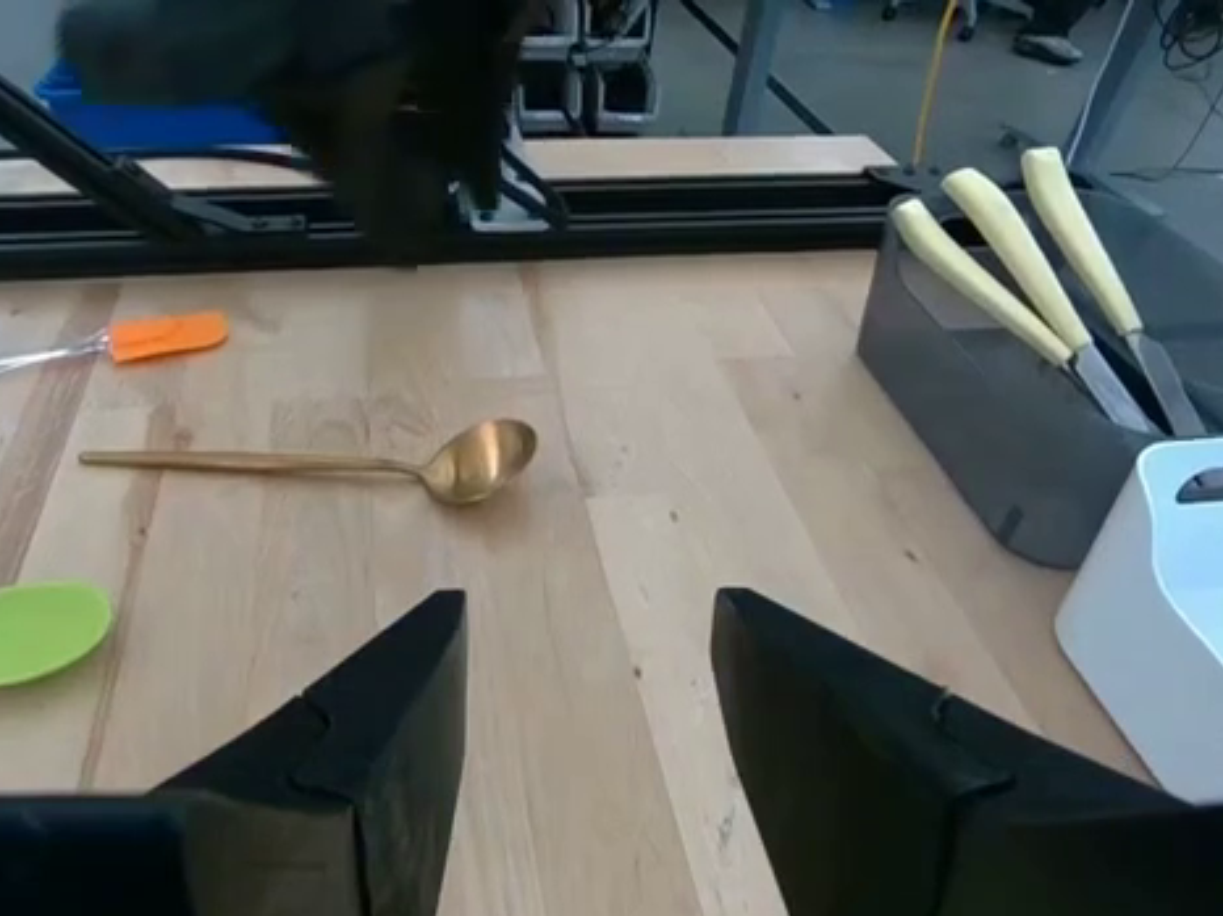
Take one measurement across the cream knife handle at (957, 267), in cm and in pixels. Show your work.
Real size ≈ 10.7 cm
Edge pixels: (896, 206), (1053, 363)
Size in the image = sqrt((1053 - 896)^2 + (363 - 206)^2) = 222 px
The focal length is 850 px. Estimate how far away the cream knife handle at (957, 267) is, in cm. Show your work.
Distance = focal length * real size / size in the image = 850 * 10.7 / 222 = 41.0 cm
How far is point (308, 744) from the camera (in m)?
0.065
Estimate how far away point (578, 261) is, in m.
0.533
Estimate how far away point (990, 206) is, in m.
0.414
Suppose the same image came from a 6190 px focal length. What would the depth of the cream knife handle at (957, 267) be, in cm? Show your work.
Distance = focal length * real size / size in the image = 6190 * 10.7 / 222 = 298.3 cm
